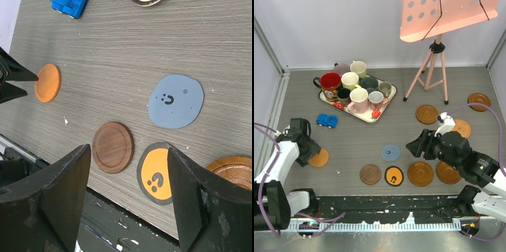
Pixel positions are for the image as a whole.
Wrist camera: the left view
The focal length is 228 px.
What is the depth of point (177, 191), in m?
0.12
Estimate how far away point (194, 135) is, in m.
0.32
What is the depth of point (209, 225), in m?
0.07
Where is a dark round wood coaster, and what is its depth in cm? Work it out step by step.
Location: (112, 147)
Opposite edges: (113, 121), (113, 173)
Span in the image = 173 - 121 = 52 px
True span ≈ 8.9 cm
Depth = focal length × true span / span in the image = 228 × 8.9 / 52 = 39.0 cm
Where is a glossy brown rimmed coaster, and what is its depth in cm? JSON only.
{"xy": [249, 176], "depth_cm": 26.6}
